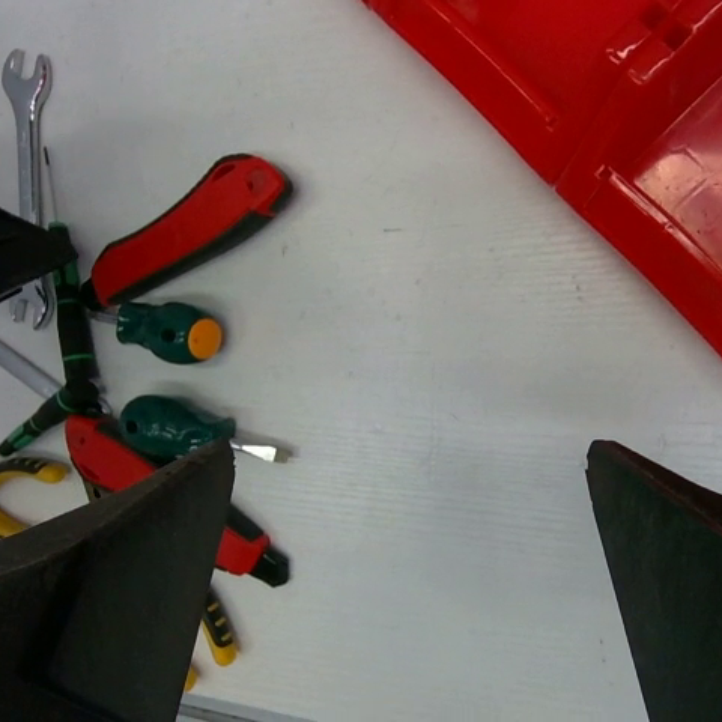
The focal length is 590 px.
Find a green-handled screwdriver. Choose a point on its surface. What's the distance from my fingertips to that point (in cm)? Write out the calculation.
Where the fingertips would meet: pixel (407, 458), depth ~ 14.9 cm
Green-handled screwdriver: pixel (182, 334), depth ~ 30.4 cm
Forward = object depth - fingertip depth = 30.4 - 14.9 = 15.5 cm
Right of the fingertips ~ -11.8 cm
Down from the fingertips ~ -3.9 cm
Total distance = sqrt(forward**2 + right**2 + down**2) = sqrt(15.5**2 + (-11.8)**2 + (-3.9)**2) = 19.9 cm
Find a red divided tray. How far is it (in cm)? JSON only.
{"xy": [713, 131], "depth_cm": 24.4}
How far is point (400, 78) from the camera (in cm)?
29.0
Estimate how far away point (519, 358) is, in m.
0.280
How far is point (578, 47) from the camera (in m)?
0.259
